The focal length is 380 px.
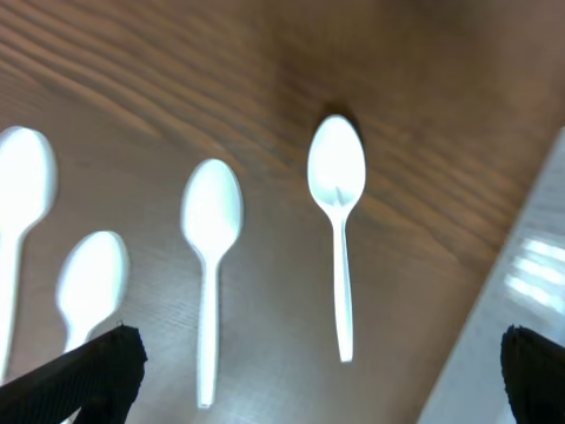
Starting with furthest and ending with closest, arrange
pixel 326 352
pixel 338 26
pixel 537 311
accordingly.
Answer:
1. pixel 326 352
2. pixel 338 26
3. pixel 537 311

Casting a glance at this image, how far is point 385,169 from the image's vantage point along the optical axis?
256 mm

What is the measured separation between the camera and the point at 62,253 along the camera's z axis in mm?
260

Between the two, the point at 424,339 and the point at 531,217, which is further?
the point at 424,339

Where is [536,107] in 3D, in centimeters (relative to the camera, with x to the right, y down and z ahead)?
(17.9, -7.4, 25.3)

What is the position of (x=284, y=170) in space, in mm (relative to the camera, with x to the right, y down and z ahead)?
(2, -28, 255)

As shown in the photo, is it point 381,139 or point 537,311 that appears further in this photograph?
point 381,139

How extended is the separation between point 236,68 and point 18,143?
0.467 ft

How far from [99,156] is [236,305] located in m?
0.131

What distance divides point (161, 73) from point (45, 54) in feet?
0.228

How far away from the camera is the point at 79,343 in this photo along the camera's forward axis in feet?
0.873

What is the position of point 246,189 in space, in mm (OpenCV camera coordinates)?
(-23, -15, 256)

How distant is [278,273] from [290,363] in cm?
6.6

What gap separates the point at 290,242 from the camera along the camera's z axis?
26.1 centimetres

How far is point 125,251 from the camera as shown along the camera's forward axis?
259 millimetres

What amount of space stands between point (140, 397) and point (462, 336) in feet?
0.760

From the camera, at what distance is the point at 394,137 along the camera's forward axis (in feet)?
0.834

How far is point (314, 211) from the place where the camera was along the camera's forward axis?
259mm

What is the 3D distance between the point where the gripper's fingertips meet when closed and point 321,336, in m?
0.183

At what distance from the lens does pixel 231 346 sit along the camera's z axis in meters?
0.268

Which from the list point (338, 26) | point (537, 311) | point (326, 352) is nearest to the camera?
point (537, 311)

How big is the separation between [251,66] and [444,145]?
0.459ft

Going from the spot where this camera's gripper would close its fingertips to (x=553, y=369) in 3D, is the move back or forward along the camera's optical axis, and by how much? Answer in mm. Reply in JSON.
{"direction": "back", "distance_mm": 25}

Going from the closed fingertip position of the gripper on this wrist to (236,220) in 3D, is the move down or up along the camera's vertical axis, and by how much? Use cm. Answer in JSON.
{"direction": "up", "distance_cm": 2.8}

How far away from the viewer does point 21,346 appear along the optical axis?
26.6cm

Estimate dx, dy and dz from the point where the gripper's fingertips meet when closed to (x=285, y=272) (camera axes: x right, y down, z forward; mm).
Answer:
(-5, 7, 168)
